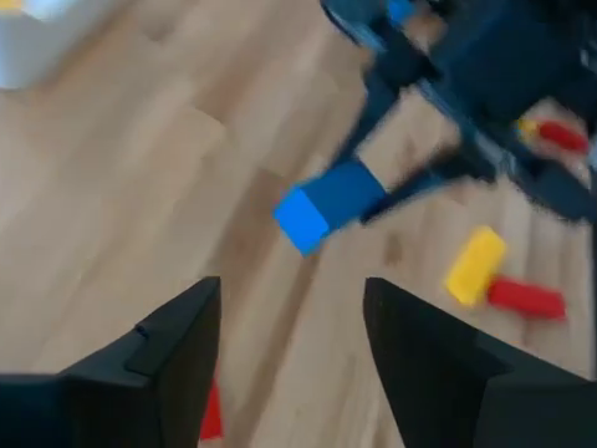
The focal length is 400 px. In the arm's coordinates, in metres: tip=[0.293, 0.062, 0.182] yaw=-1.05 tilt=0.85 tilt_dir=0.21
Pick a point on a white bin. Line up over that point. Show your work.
White bin: pixel (6, 45)
Spot straight below the gripper: (183, 375)
Error right in the image ≈ -0.151 m
Error up in the image ≈ 0.205 m
Image right, in the arm's axes = (cos(yaw), sin(yaw)) = (cos(-1.05), sin(-1.05)) = (0.498, -0.867)
Image up, in the arm's axes = (-sin(yaw), cos(yaw)) = (0.867, 0.498)
Move = error right × image right + error up × image up = -0.151 × (0.498, -0.867) + 0.205 × (0.867, 0.498) = (0.103, 0.233) m
New position = tip + move = (0.293, 0.062) + (0.103, 0.233) = (0.396, 0.295) m
Length of the move = √(0.103² + 0.233²) = 0.255 m
Lined up before the move (within 0.02 m)? 0.255 ≥ 0.02, so no
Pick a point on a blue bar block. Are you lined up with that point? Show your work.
Blue bar block: pixel (357, 188)
Spot straight below the gripper: (183, 375)
Error right in the image ≈ 0.079 m
Error up in the image ≈ 0.100 m
Image right, in the arm's axes = (cos(yaw), sin(yaw)) = (cos(-1.05), sin(-1.05)) = (0.498, -0.867)
Image up, in the arm's axes = (-sin(yaw), cos(yaw)) = (0.867, 0.498)
Move = error right × image right + error up × image up = 0.079 × (0.498, -0.867) + 0.100 × (0.867, 0.498) = (0.126, -0.019) m
New position = tip + move = (0.293, 0.062) + (0.126, -0.019) = (0.419, 0.043) m
Length of the move = √(0.126² + (-0.019)²) = 0.127 m
Lined up (within 0.02 m)? 0.127 ≥ 0.02, so no
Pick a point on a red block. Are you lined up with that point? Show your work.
Red block: pixel (537, 303)
Spot straight below the gripper: (183, 375)
Error right in the image ≈ 0.345 m
Error up in the image ≈ 0.077 m
Image right, in the arm's axes = (cos(yaw), sin(yaw)) = (cos(-1.05), sin(-1.05)) = (0.498, -0.867)
Image up, in the arm's axes = (-sin(yaw), cos(yaw)) = (0.867, 0.498)
Move = error right × image right + error up × image up = 0.345 × (0.498, -0.867) + 0.077 × (0.867, 0.498) = (0.239, -0.261) m
New position = tip + move = (0.293, 0.062) + (0.239, -0.261) = (0.532, -0.199) m
Length of the move = √(0.239² + (-0.261)²) = 0.354 m
Lined up (within 0.02 m)? 0.354 ≥ 0.02, so no
